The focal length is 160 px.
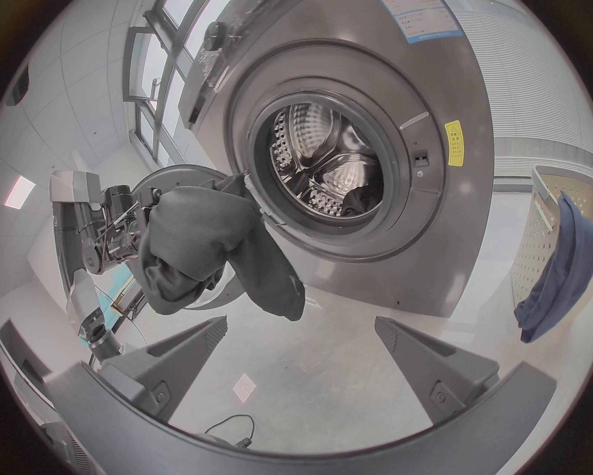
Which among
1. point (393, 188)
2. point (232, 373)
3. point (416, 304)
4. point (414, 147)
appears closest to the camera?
point (414, 147)

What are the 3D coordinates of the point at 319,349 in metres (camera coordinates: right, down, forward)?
(0.074, 0.378, 0.468)

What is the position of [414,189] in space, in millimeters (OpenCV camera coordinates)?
(169, -69, 195)

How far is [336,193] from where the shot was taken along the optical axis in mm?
600

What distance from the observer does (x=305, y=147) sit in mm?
571

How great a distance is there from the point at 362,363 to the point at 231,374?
20.61 inches

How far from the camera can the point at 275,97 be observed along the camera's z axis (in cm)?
20.3

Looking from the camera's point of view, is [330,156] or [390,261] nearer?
[390,261]

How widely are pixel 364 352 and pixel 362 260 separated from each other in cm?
29.4

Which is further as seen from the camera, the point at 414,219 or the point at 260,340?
the point at 260,340

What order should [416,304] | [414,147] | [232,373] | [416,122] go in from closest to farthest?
1. [416,122]
2. [414,147]
3. [416,304]
4. [232,373]

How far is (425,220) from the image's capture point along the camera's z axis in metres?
0.211

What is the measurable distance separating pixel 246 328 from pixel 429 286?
2.436ft

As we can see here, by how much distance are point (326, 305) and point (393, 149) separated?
0.562 meters

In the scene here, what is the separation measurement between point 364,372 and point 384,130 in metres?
0.557

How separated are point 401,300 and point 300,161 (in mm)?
615

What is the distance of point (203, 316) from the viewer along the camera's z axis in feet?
2.949

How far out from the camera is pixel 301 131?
0.535 meters

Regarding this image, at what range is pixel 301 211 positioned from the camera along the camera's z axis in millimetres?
452

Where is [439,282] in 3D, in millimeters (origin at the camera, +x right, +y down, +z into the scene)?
(305, 98, 265)

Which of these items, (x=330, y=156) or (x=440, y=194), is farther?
(x=330, y=156)

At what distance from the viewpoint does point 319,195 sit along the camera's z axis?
0.618m

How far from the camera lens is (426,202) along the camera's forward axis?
19.3cm
